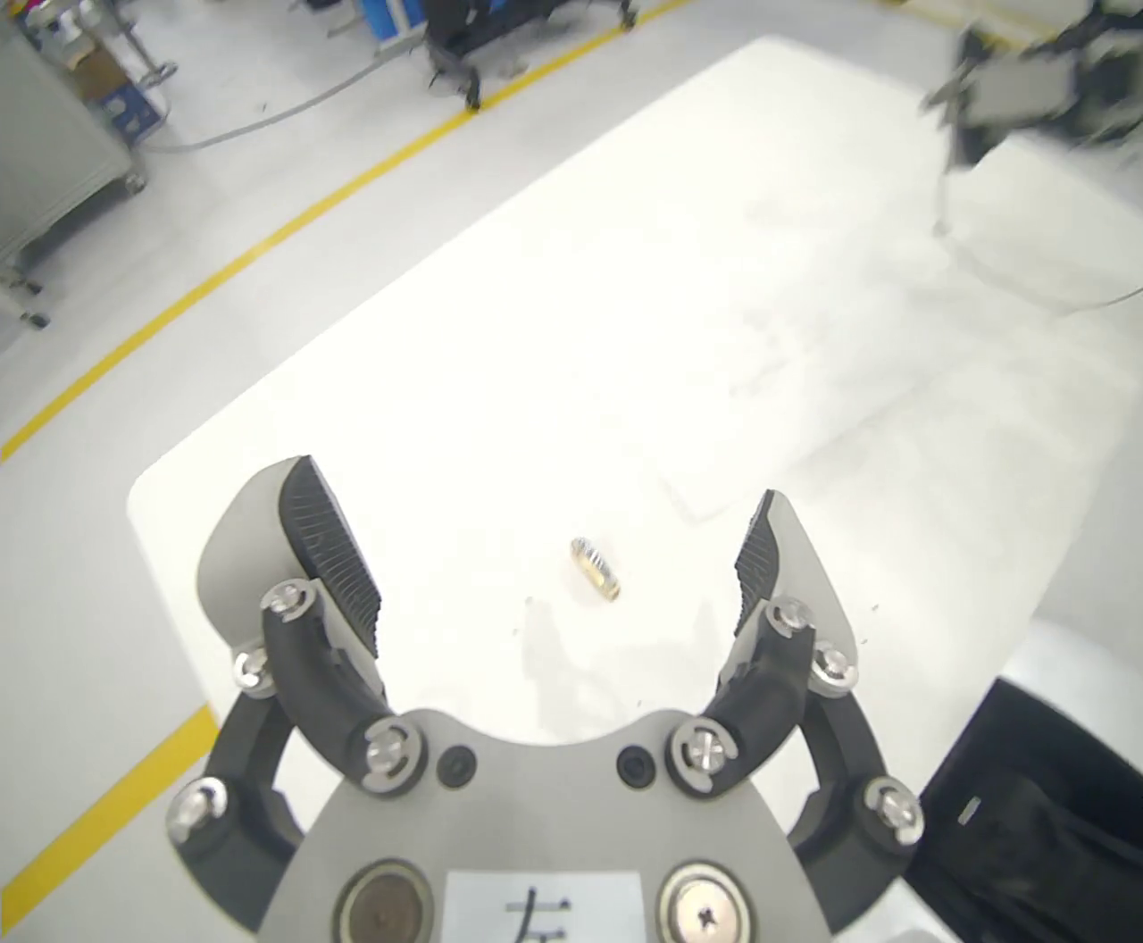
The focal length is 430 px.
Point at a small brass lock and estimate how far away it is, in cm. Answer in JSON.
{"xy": [595, 569], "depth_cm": 30.9}
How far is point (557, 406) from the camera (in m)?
0.366
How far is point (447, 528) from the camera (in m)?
0.335
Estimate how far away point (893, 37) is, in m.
1.739
